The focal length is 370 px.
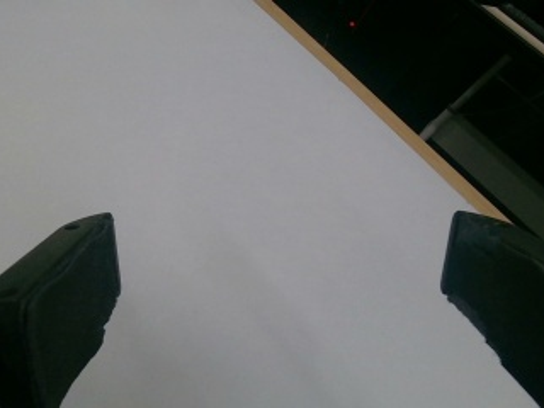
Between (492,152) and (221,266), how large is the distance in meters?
1.66

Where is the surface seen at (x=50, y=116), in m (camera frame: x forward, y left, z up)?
(0.207, 0.130, 0.051)

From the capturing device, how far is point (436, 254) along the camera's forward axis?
1.032 ft

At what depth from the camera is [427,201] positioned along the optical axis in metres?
0.36

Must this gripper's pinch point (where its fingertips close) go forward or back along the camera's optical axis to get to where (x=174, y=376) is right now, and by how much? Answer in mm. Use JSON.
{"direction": "forward", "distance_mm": 44}

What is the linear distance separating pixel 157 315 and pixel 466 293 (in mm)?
132

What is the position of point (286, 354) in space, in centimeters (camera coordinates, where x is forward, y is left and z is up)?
(19.0, -0.7, -7.7)

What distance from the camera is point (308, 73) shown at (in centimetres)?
41.2

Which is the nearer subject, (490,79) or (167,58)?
(167,58)

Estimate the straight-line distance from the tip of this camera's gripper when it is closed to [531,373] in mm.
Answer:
67

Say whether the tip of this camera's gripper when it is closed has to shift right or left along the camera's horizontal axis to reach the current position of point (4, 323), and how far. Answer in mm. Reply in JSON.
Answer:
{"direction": "left", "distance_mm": 44}

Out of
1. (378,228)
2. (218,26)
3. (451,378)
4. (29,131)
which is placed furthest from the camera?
(218,26)

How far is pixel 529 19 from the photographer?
1.23m

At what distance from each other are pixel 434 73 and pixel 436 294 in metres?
1.55

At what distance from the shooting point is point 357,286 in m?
0.25

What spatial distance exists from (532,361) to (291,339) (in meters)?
0.14

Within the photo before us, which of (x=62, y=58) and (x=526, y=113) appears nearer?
(x=62, y=58)

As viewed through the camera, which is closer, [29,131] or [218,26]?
[29,131]

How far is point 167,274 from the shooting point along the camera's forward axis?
184mm

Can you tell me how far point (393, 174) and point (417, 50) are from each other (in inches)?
59.64

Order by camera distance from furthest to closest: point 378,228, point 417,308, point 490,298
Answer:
point 378,228 > point 417,308 > point 490,298

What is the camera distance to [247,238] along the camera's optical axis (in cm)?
22.5

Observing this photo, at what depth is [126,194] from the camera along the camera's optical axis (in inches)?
7.92

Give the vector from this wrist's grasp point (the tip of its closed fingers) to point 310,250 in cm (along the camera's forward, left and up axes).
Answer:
(13.2, -2.3, -2.4)

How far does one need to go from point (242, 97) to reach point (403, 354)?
0.23 m

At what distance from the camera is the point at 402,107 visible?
171.0 centimetres

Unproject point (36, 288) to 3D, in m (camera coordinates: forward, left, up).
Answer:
(0.059, 0.039, -0.014)
